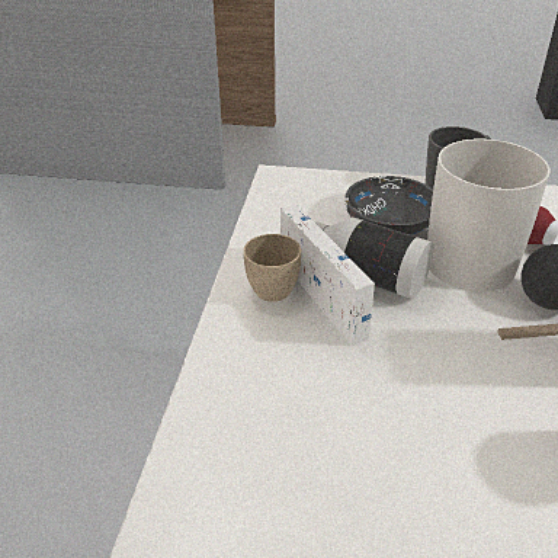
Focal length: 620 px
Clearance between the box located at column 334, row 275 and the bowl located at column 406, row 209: 8 centimetres
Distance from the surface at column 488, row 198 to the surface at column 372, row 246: 12 centimetres
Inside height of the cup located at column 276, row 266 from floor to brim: 5 centimetres
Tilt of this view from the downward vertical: 52 deg
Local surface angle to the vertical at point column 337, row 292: 0 deg
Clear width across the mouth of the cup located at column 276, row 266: 5 centimetres
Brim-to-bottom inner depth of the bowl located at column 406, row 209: 3 centimetres
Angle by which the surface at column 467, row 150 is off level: 90 deg
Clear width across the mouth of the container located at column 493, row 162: 10 centimetres
